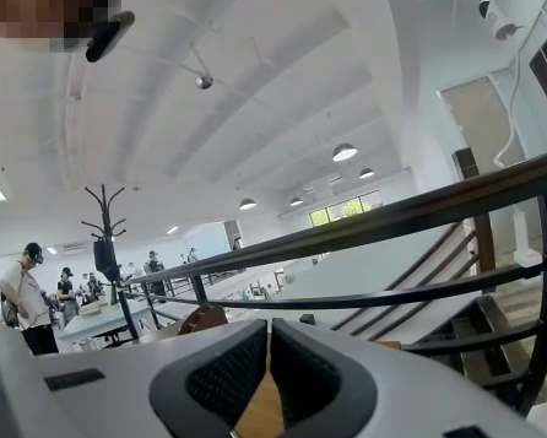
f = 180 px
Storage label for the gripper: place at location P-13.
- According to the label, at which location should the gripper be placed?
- The gripper should be placed at location P-13.
- How far is the surface at (110, 275) from where the picture was taken? (Unit: m) A rough figure will do. Use a full sentence.
- Relative to the camera, the surface at (110, 275) sits at a depth of 1.0 m.
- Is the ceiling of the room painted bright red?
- No, the ceiling is white.
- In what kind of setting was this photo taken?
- A large indoor room with white walls
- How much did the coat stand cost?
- The photo cannot show its price.
